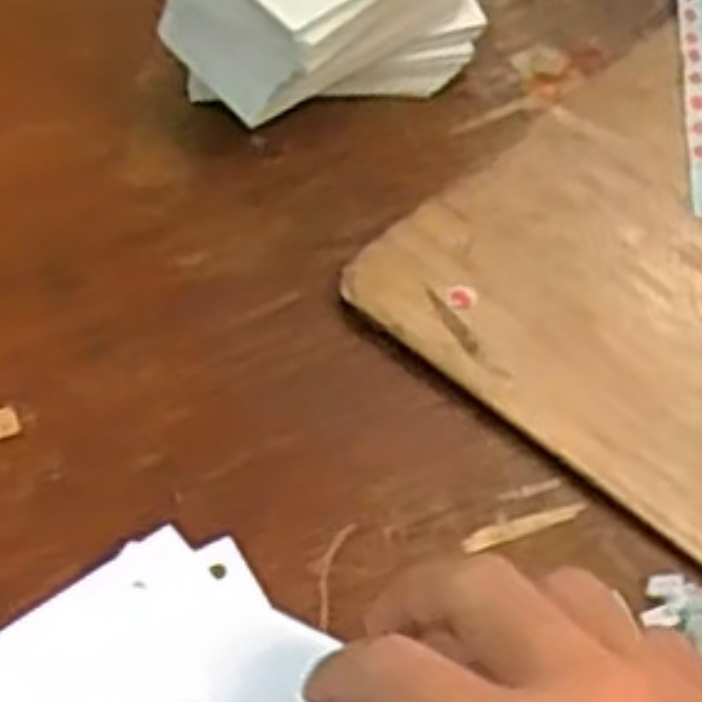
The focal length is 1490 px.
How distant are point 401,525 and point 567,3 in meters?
0.244

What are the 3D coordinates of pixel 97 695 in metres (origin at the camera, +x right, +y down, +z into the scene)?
(-0.069, 0.093, 0.396)

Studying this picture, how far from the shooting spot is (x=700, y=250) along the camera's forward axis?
50.5 centimetres

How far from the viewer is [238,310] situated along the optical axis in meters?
0.494

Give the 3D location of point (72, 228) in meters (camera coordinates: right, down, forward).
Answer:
(-0.096, -0.042, 0.523)

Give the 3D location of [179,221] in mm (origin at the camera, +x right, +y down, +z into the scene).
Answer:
(-59, -44, 521)

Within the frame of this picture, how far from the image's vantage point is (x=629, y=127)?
54.4 cm

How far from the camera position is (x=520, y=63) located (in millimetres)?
569

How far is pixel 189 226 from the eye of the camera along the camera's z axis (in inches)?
20.48

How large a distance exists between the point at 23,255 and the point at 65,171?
4.2 centimetres

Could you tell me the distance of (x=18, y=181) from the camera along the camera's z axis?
54.1cm

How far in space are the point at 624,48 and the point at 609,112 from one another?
36 mm

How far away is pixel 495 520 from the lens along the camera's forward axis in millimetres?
446

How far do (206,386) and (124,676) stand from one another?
0.365 feet

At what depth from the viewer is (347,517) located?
447 millimetres

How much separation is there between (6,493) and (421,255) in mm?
157

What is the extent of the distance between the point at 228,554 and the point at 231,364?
7.1 cm

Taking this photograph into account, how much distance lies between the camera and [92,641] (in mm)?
407
